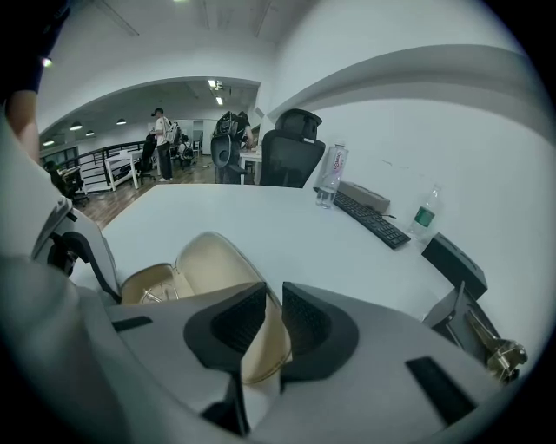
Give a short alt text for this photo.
Gripper over a beige case on a white office table

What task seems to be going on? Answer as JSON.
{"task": "handling a beige case with a gripper"}

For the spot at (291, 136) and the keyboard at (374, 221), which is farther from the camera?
the spot at (291, 136)

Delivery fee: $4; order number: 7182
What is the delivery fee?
The delivery fee is $4.

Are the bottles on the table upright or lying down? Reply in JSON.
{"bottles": "upright"}

